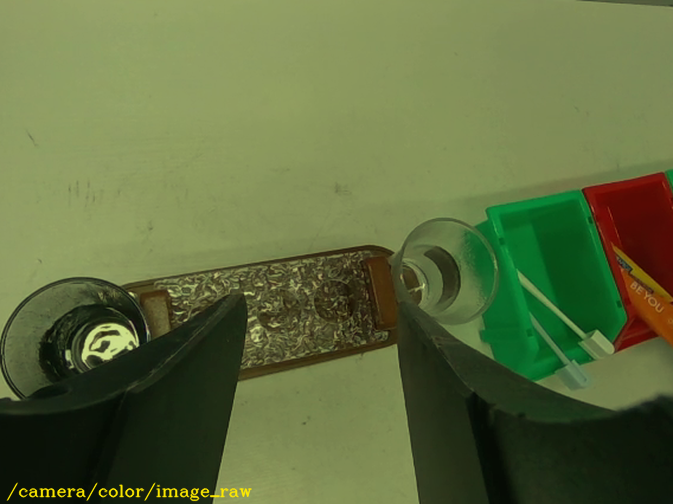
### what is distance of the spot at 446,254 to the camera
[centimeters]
Approx. 40.5 centimeters.

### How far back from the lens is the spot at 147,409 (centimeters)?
Approx. 7.7 centimeters.

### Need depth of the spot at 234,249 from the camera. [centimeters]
Approx. 45.2 centimeters.

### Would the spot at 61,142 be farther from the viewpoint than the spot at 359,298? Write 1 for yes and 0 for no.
1

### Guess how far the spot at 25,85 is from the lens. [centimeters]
Approx. 43.3 centimeters.

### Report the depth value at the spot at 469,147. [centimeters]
Approx. 55.1 centimeters.

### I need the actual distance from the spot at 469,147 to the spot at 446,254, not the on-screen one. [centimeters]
Approx. 20.3 centimeters.

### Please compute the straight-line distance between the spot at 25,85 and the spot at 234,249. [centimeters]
Approx. 24.7 centimeters.

